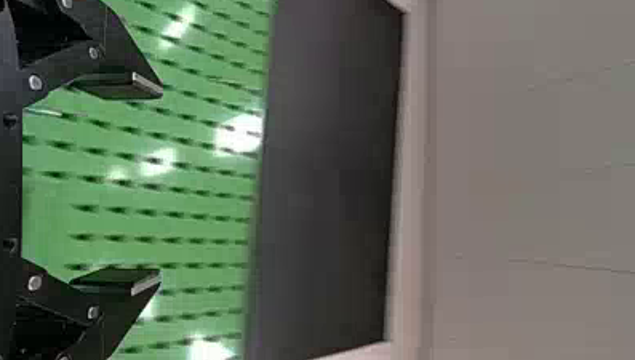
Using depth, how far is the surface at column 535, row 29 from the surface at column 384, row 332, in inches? 45.6 in
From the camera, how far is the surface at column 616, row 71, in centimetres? 101.4 cm
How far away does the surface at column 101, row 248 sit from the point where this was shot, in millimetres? 590 mm
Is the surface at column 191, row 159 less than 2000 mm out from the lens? yes
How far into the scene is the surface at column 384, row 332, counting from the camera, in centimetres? 115.1 cm
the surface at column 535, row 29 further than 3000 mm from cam no
